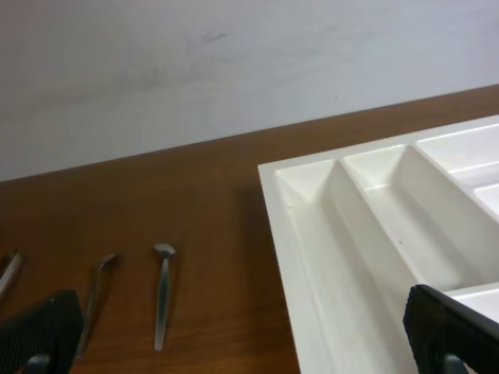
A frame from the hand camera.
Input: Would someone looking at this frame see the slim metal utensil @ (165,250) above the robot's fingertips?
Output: yes
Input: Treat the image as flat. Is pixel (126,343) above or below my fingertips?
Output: below
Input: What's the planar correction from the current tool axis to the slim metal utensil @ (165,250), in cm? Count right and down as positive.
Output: [-9.1, 16.6]
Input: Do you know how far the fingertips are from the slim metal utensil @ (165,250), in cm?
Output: 30.9
